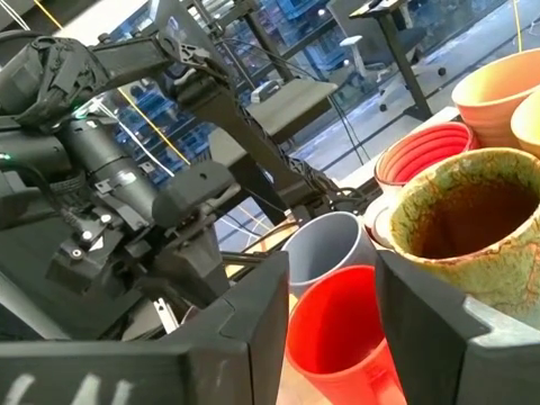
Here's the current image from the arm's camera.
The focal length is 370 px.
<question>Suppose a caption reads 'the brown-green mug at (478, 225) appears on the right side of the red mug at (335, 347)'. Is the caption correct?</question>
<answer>Yes.</answer>
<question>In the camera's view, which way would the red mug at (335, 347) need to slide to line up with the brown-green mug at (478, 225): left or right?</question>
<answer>Right.</answer>
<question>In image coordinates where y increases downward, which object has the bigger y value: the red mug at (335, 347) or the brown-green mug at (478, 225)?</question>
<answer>The red mug.</answer>
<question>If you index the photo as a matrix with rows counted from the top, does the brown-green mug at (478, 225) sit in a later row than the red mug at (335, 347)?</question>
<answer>No.</answer>
